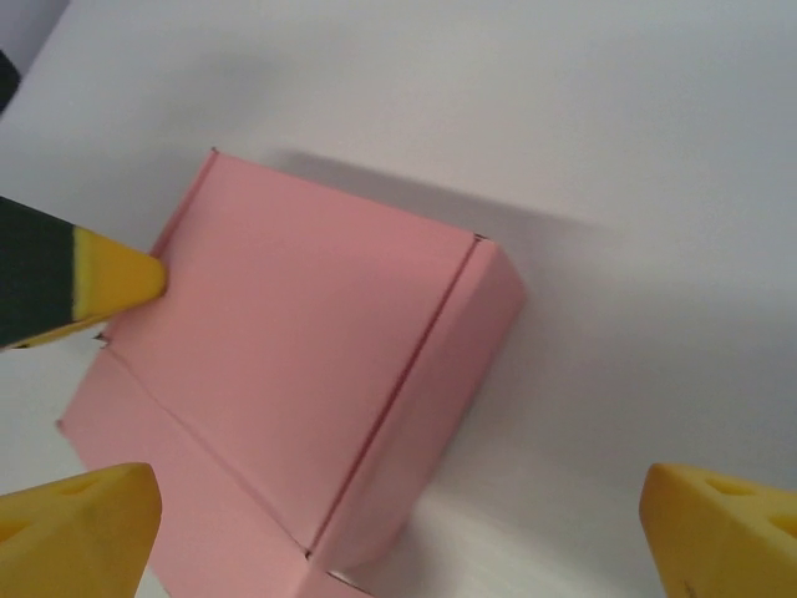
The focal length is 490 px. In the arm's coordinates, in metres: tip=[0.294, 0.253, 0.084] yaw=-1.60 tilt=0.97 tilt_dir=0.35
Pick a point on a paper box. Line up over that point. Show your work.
Paper box: at (311, 336)
Going straight down, the gripper lands at: (513, 493)
Offset right in the image ~ -0.046 m
Offset up in the image ~ 0.046 m
Image right, in the arm's axes = (cos(yaw), sin(yaw)) = (cos(-1.60), sin(-1.60)) = (-0.029, -1.000)
Image up, in the arm's axes = (-sin(yaw), cos(yaw)) = (1.000, -0.029)
Move = offset right * image right + offset up * image up = -0.046 * (-0.029, -1.000) + 0.046 * (1.000, -0.029) = (0.047, 0.045) m
New position = tip + move = (0.294, 0.253) + (0.047, 0.045) = (0.341, 0.298) m
Distance to move = sqrt(0.047**2 + 0.045**2) = 0.065 m
Lined up before the move (within 0.02 m)? 0.065 >= 0.02, so no
